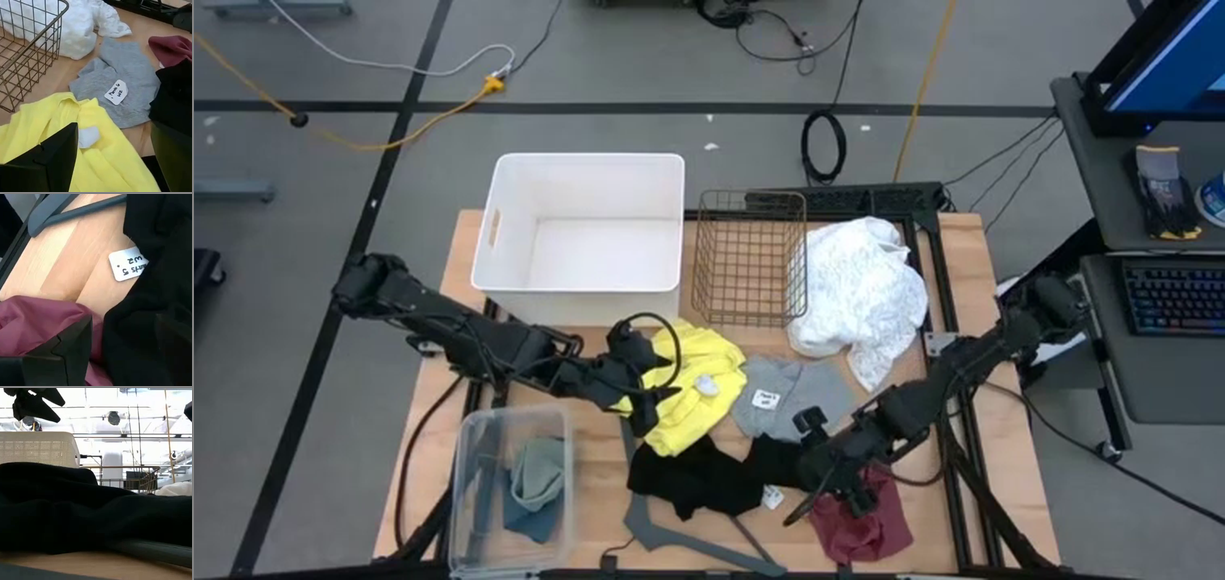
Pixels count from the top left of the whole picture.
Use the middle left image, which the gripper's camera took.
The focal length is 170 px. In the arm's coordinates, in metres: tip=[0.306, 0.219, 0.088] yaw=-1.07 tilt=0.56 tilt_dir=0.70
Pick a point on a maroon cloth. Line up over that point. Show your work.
Maroon cloth: at (36, 322)
Where the gripper would land: (124, 321)
Offset right in the image ≈ -0.098 m
Offset up in the image ≈ 0.000 m
Image right, in the arm's axes = (cos(yaw), sin(yaw)) = (cos(-1.07), sin(-1.07)) = (0.480, -0.877)
Image up, in the arm's axes = (-sin(yaw), cos(yaw)) = (0.877, 0.480)
Move = offset right * image right + offset up * image up = -0.098 * (0.480, -0.877) + 0.000 * (0.877, 0.480) = (-0.047, 0.086) m
New position = tip + move = (0.306, 0.219) + (-0.047, 0.086) = (0.259, 0.305) m
Distance to move = sqrt((-0.047)^2 + 0.086^2) = 0.098 m
Lined up before moving (within 0.02 m)? 0.098 >= 0.02, so no
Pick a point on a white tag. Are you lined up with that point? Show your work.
White tag: at (128, 263)
Where the gripper would land: (124, 321)
Offset right in the image ≈ 0.006 m
Offset up in the image ≈ 0.066 m
Image right, in the arm's axes = (cos(yaw), sin(yaw)) = (cos(-1.07), sin(-1.07)) = (0.480, -0.877)
Image up, in the arm's axes = (-sin(yaw), cos(yaw)) = (0.877, 0.480)
Move = offset right * image right + offset up * image up = 0.006 * (0.480, -0.877) + 0.066 * (0.877, 0.480) = (0.061, 0.026) m
New position = tip + move = (0.306, 0.219) + (0.061, 0.026) = (0.367, 0.245) m
Distance to move = sqrt(0.061^2 + 0.026^2) = 0.066 m
Lined up (within 0.02 m)? 0.066 >= 0.02, so no
